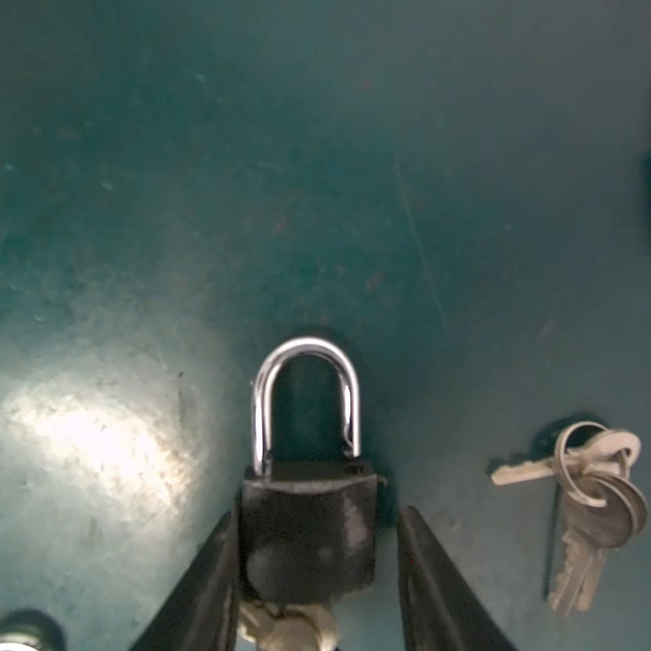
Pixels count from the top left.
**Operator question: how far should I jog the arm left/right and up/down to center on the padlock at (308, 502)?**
It needs 0.2 cm left and 1.6 cm up.

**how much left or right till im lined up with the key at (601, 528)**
I'd say 7.5 cm right.

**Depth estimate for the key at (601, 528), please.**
Close to 9.9 cm.

